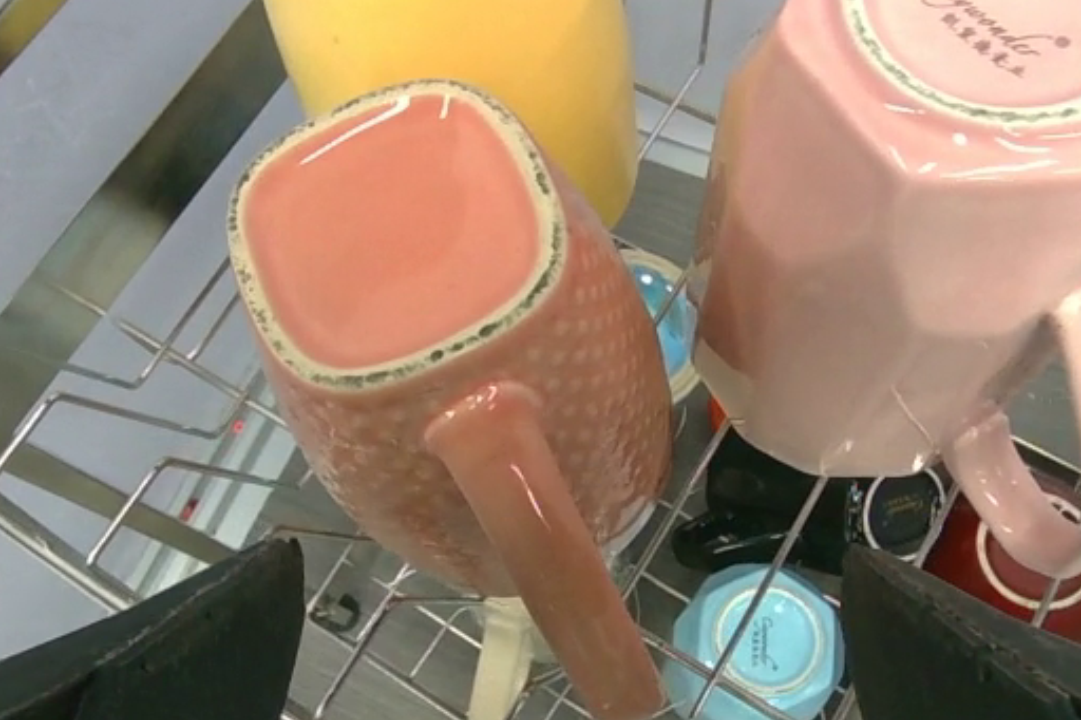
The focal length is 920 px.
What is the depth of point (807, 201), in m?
0.143
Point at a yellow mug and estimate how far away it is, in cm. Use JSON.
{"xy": [488, 15], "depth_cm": 18.7}
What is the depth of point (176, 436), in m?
0.626
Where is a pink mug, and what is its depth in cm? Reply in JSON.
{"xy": [450, 321], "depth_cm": 13.7}
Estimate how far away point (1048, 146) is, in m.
0.127
